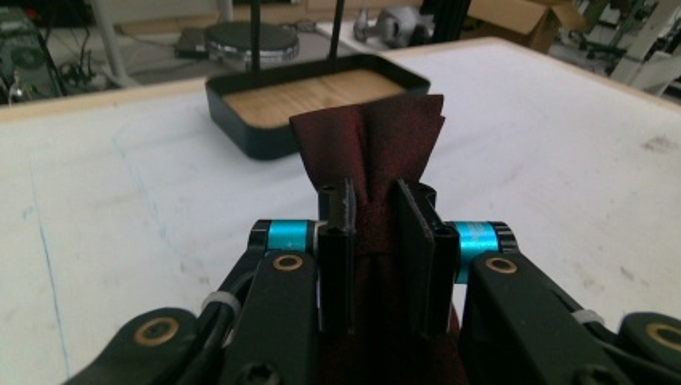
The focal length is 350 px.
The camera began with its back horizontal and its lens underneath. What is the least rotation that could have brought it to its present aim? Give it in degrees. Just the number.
50
